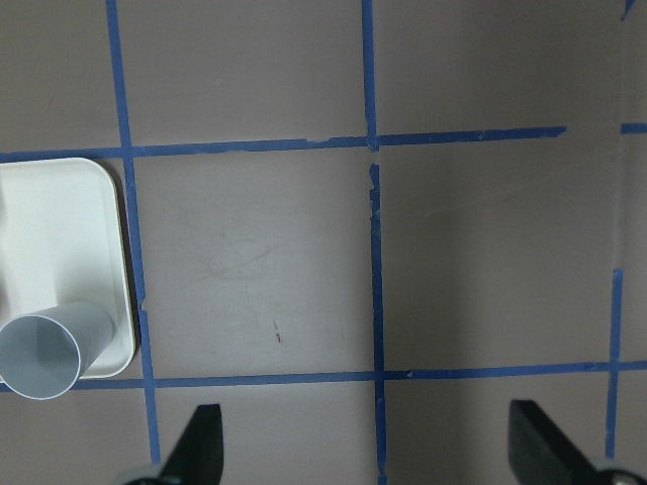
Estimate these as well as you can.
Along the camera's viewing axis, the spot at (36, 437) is 19.8 inches out.
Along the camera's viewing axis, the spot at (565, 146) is 17.8 inches out.
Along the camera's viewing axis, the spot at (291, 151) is 18.0 inches out.
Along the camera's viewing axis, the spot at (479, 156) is 17.9 inches out.
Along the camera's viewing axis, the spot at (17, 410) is 19.7 inches out.
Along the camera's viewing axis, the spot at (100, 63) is 17.6 inches out.
